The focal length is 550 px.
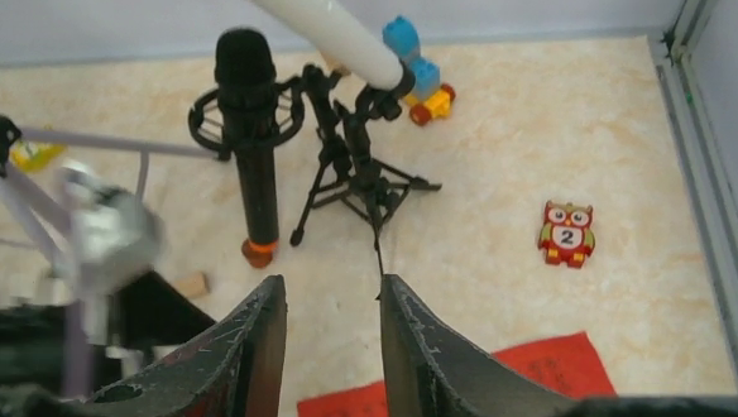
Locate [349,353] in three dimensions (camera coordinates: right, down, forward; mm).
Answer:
(-21, 150, 567)

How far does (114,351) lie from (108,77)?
675mm

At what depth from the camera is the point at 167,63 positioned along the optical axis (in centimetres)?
85.0

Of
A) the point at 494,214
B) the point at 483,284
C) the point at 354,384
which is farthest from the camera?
the point at 494,214

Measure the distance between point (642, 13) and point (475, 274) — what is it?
45.3 centimetres

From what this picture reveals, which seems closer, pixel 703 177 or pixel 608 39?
pixel 703 177

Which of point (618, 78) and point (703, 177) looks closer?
point (703, 177)

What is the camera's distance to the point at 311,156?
0.713 m

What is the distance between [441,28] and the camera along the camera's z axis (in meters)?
0.805

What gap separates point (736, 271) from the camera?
56.6 cm

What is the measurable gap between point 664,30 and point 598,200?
0.317 metres

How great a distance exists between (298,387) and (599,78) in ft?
1.758

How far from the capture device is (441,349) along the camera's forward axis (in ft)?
0.301

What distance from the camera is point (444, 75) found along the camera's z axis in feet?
2.488

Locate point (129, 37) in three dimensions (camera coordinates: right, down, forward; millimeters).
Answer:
(-391, -279, 869)

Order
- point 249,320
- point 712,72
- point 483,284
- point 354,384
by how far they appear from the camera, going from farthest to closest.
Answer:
point 712,72 > point 483,284 > point 354,384 > point 249,320

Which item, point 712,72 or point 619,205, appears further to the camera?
point 712,72

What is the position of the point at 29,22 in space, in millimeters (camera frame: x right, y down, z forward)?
(-554, -304, 859)

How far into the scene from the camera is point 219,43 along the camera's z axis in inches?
16.51

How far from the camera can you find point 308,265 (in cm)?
62.8

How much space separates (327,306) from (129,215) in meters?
0.345

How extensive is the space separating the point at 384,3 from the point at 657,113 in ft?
1.270

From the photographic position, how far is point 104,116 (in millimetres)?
806
